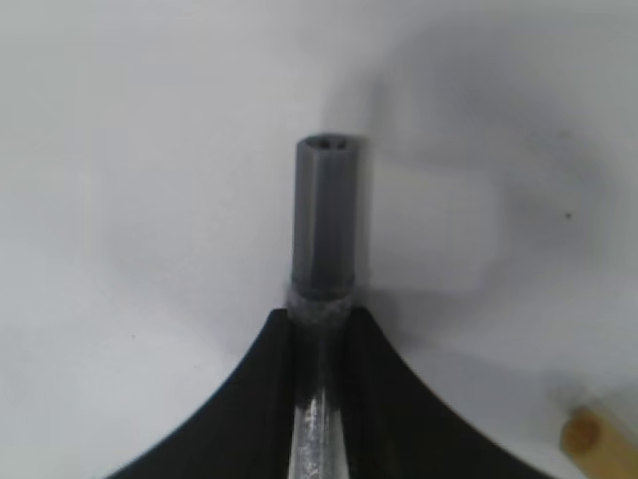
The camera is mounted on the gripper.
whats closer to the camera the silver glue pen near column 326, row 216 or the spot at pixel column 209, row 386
the silver glue pen near column 326, row 216
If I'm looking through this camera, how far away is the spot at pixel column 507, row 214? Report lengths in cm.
10 cm
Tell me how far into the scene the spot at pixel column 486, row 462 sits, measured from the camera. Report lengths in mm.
62 mm
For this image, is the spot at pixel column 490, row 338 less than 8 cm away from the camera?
nope
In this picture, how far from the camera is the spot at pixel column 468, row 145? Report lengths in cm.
9 cm
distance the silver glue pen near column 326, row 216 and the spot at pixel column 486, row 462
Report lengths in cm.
5 cm
